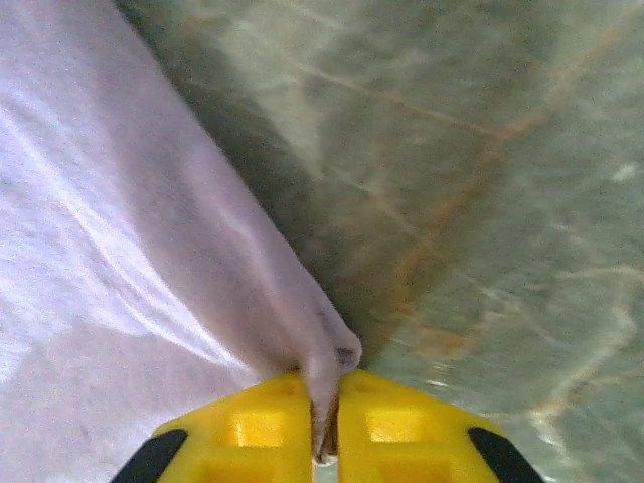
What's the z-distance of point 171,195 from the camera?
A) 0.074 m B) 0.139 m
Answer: A
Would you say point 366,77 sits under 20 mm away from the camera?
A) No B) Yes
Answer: A
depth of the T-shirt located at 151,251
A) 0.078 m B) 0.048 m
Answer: A
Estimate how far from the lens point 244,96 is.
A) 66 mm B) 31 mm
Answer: A
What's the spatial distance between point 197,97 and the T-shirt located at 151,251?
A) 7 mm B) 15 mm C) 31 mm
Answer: C
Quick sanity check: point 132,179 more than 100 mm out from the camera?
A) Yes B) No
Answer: B
